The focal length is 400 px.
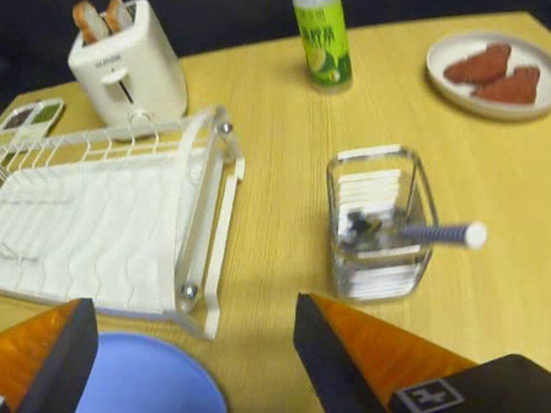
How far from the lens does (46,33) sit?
0.688 metres

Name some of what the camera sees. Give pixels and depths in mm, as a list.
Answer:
- spoon (439, 234): 228 mm

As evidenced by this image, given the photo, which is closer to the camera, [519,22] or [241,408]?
[241,408]

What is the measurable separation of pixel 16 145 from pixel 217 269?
483 mm

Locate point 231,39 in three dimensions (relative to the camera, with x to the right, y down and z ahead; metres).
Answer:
(-0.078, -0.378, 0.734)

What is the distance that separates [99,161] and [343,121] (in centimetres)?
32.9

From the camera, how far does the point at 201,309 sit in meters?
0.342

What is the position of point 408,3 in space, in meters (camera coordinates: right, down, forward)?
(0.288, -0.442, 0.677)

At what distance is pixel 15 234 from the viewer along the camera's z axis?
44.6 centimetres

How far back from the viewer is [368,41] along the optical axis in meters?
0.598

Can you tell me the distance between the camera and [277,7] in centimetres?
67.9

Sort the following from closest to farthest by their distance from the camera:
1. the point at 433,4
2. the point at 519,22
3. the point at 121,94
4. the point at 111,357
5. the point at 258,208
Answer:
1. the point at 111,357
2. the point at 258,208
3. the point at 121,94
4. the point at 519,22
5. the point at 433,4

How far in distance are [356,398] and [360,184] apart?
0.959ft

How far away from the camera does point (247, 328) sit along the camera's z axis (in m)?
0.325

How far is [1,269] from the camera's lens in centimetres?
40.9

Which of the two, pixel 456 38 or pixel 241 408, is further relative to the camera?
pixel 456 38

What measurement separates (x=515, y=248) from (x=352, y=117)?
27.0 cm

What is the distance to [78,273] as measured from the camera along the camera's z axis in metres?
0.391
